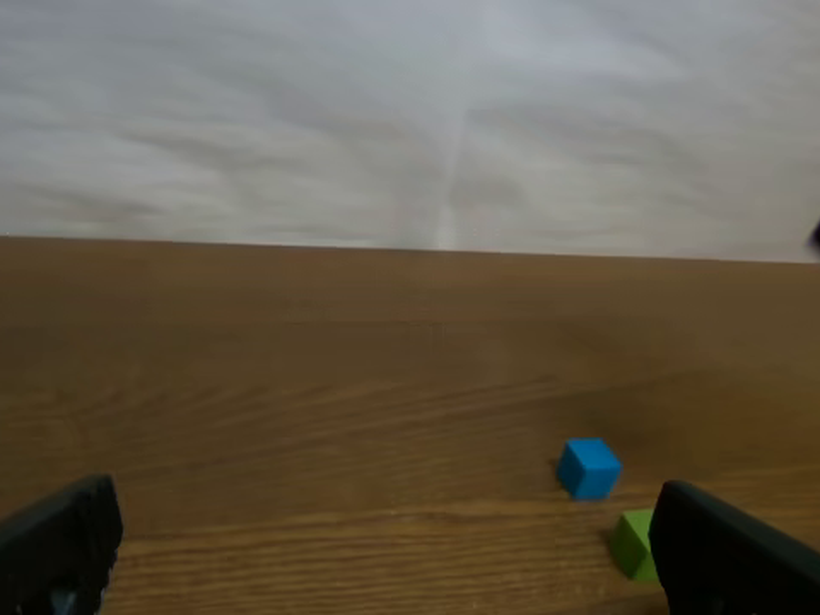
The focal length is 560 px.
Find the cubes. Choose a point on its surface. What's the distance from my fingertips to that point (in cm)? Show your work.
Where the fingertips would meet: pixel (380, 513), depth ≈ 9.6 cm
Cubes: pixel (588, 465), depth ≈ 35.1 cm
Ahead = object depth - fingertip depth = 35.1 - 9.6 = 25.5 cm
Right of the fingertips ≈ 13.3 cm
Down from the fingertips ≈ 6.4 cm
Distance = √(ahead² + right² + down²) = √(25.5² + 13.3² + 6.4²) = 29.5 cm
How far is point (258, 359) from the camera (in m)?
0.440
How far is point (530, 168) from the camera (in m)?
0.660
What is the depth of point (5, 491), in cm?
30.2
